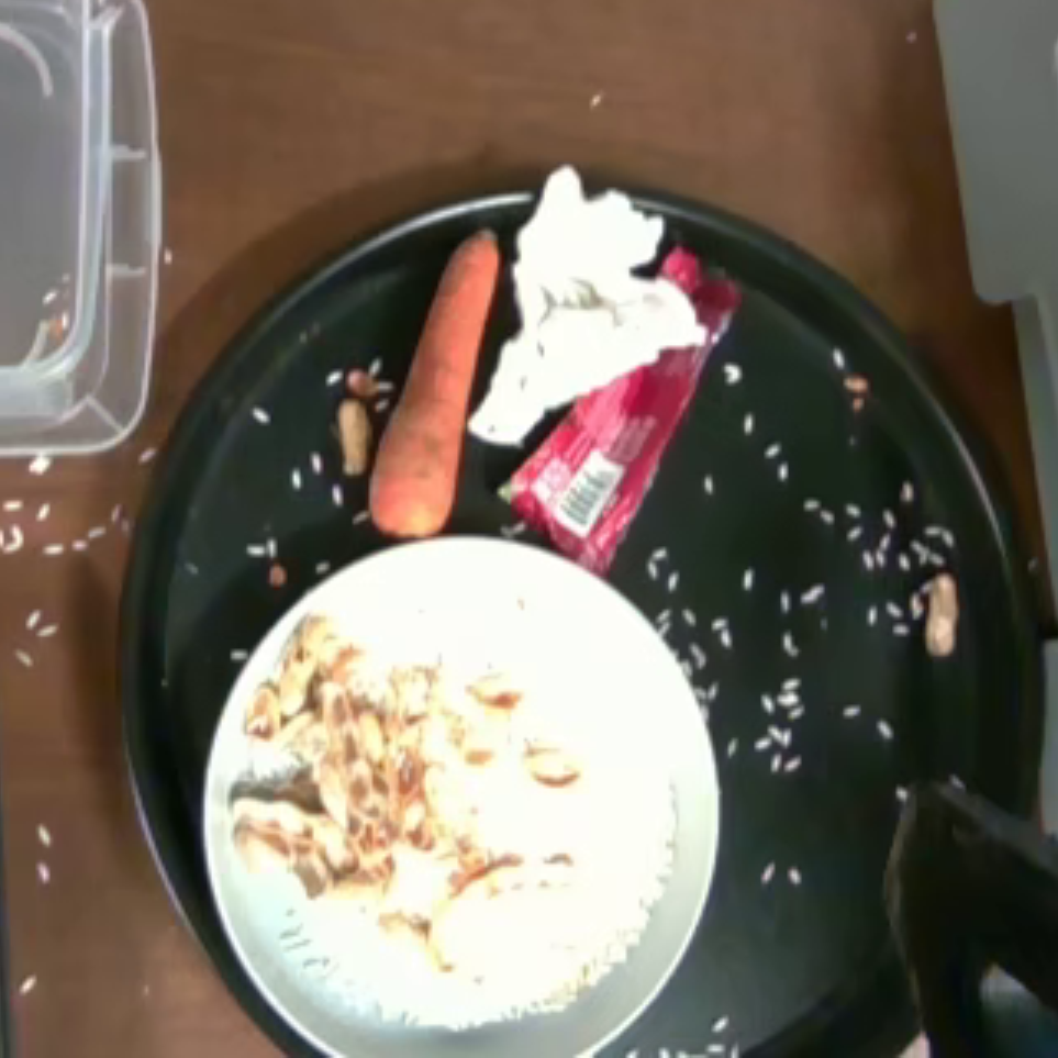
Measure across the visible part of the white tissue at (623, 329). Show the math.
Real size: about 6.4 cm
Opposite edges: (518, 302), (681, 345)
Size in the image = sqrt((681 - 518)^2 + (345 - 302)^2) = 169 px
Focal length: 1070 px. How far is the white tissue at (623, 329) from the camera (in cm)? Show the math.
Depth = focal length * real size / size in the image = 1070 * 6.4 / 169 = 40.5 cm
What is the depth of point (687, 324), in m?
0.403
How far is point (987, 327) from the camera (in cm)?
48.3
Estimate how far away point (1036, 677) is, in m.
0.435
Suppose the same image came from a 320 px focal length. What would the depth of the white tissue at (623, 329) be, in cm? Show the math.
Depth = focal length * real size / size in the image = 320 * 6.4 / 169 = 12.1 cm
